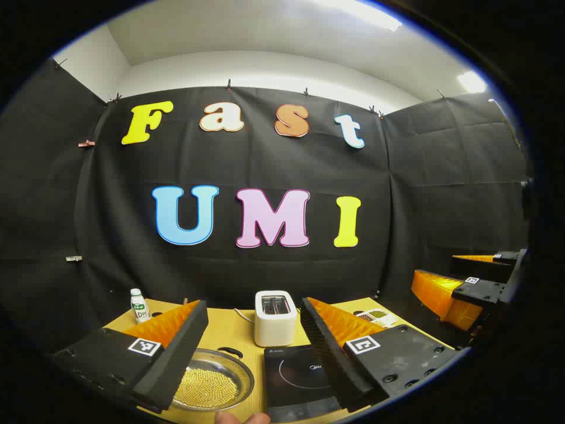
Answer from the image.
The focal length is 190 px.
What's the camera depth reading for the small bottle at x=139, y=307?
~421 millimetres
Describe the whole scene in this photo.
A fisheye view shows a wooden table in front of a black curtain decorated with large colourful letters. On the table are a toaster, a flat black cooktop, a metal pan full of small yellow pieces, and a small bottle. Black gripper fingers with orange parts reach in from the bottom, and another similar gripper is at the right.
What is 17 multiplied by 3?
51
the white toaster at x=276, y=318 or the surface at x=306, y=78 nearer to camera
the white toaster at x=276, y=318
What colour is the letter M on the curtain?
Light purple or pink
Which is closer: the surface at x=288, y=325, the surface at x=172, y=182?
the surface at x=288, y=325
